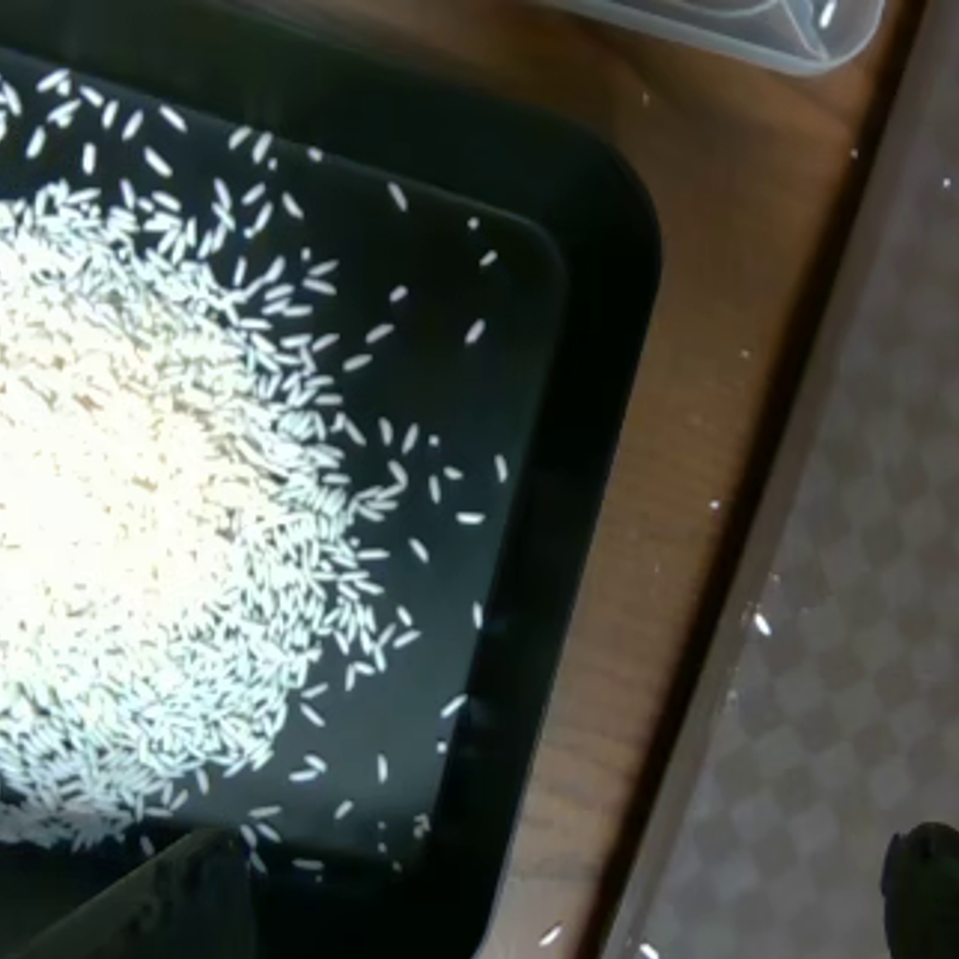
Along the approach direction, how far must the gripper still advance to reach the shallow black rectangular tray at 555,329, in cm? About 15.9 centimetres
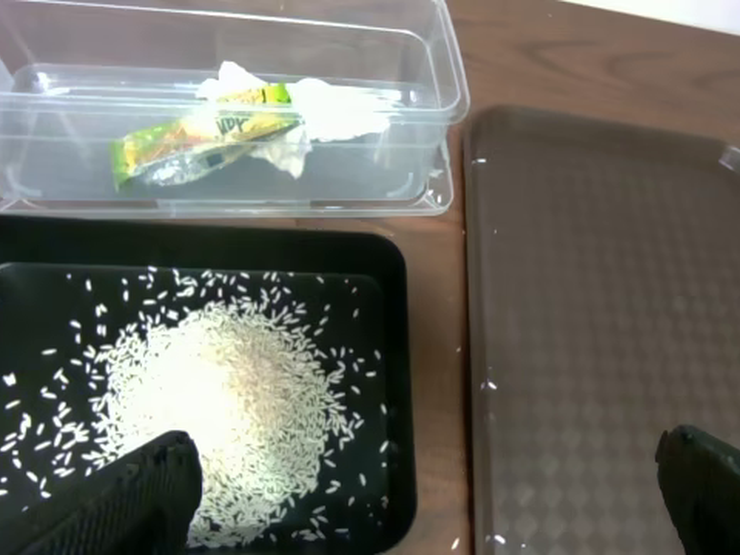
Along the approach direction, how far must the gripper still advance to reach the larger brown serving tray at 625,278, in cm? About 28.8 centimetres
